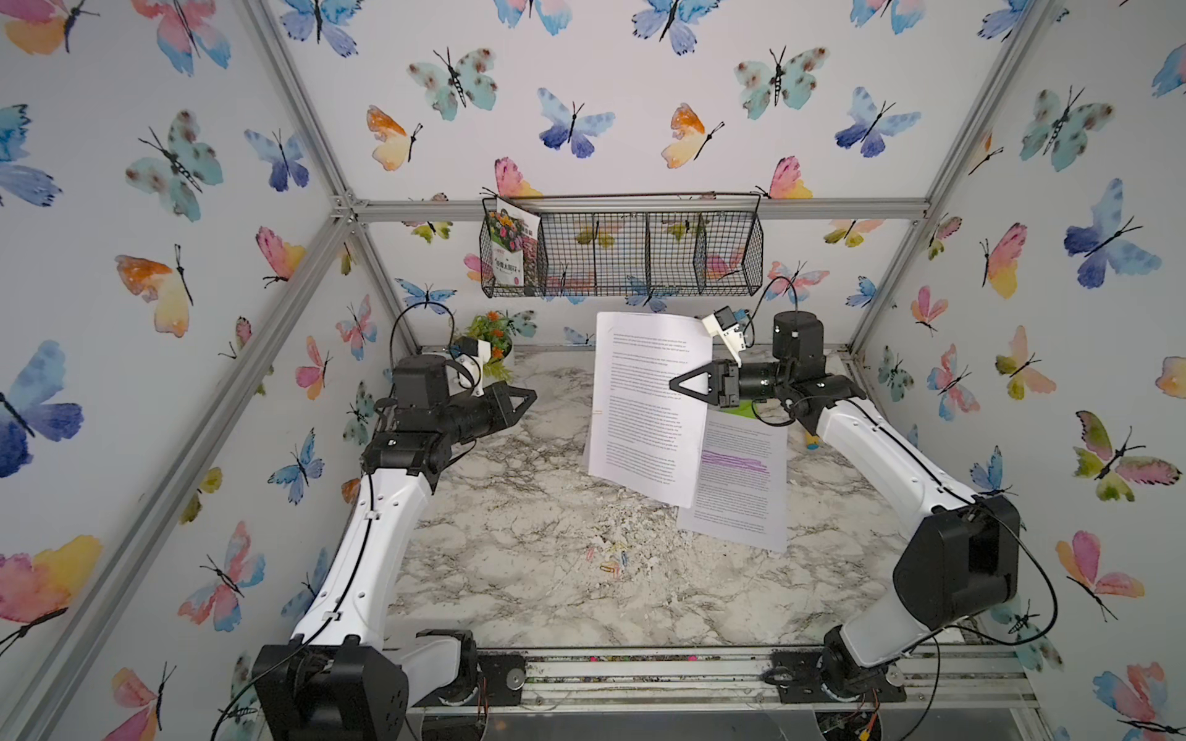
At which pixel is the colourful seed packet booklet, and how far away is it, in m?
(514, 231), 0.888 m
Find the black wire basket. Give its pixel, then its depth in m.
(676, 243), 1.007 m
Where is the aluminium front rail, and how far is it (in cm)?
(975, 673), 76.6 cm
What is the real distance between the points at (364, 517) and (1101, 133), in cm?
105.0
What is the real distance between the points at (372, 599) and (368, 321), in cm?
82.0
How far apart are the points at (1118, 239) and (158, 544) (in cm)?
122.8
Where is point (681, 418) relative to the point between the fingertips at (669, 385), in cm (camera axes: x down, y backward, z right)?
5.1, -0.2, 1.9
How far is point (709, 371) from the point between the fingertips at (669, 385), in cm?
6.7
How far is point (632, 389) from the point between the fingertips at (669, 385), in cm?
7.6
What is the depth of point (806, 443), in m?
1.041
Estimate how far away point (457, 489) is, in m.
0.975
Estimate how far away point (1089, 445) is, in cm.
65.0
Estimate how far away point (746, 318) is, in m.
0.698
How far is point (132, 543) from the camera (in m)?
0.497
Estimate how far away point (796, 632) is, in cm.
80.3
